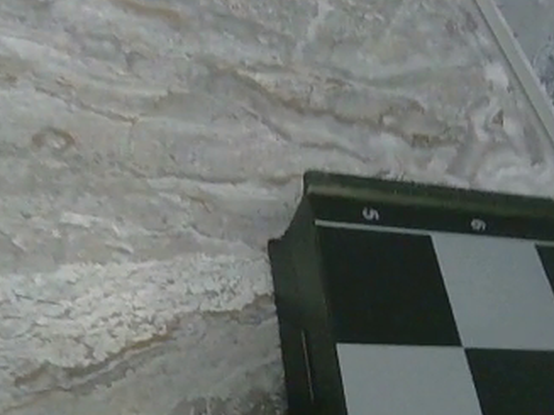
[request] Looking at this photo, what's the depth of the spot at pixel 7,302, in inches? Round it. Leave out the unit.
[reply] 8
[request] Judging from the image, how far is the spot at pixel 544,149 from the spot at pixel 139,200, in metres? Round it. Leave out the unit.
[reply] 0.20
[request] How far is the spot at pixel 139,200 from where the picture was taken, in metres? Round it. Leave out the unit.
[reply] 0.24
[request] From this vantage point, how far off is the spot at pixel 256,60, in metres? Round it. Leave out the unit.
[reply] 0.30
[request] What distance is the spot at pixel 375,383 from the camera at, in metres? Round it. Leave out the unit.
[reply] 0.17
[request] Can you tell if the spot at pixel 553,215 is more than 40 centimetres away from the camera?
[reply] no
